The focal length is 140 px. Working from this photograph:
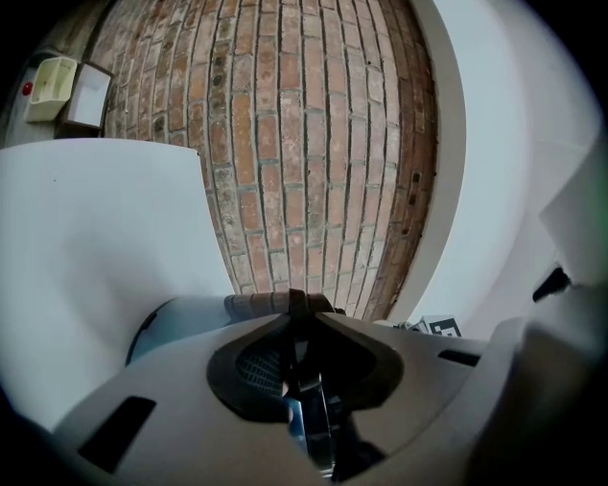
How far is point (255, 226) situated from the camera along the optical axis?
0.383 metres

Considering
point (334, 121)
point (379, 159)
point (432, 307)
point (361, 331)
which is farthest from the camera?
point (432, 307)

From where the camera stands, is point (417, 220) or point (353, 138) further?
point (417, 220)

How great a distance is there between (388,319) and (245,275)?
735 mm

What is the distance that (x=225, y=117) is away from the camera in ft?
0.835

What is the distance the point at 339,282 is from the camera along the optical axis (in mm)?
526

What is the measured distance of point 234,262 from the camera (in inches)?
16.41

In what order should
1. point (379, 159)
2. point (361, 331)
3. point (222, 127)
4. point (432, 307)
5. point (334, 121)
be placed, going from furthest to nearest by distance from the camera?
point (432, 307), point (379, 159), point (334, 121), point (222, 127), point (361, 331)

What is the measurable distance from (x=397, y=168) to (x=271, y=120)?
0.382 m

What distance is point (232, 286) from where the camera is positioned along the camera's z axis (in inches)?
17.90

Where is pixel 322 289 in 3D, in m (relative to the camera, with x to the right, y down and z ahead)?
(0.070, 0.172, 0.525)

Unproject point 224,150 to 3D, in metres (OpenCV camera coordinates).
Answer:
(-0.191, -0.223, 0.289)

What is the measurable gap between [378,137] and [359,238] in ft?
1.018

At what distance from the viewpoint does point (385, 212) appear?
1.415ft

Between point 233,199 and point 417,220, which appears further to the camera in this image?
point 417,220

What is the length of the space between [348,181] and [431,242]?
0.368 meters

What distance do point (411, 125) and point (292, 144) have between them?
390 mm

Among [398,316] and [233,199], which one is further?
[398,316]

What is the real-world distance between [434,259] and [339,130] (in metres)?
0.506

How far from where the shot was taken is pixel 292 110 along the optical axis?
0.901 ft

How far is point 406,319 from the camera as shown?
0.526 m

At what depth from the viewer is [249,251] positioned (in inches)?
16.19

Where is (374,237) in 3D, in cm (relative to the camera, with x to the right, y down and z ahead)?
(24.0, -1.9, 46.5)
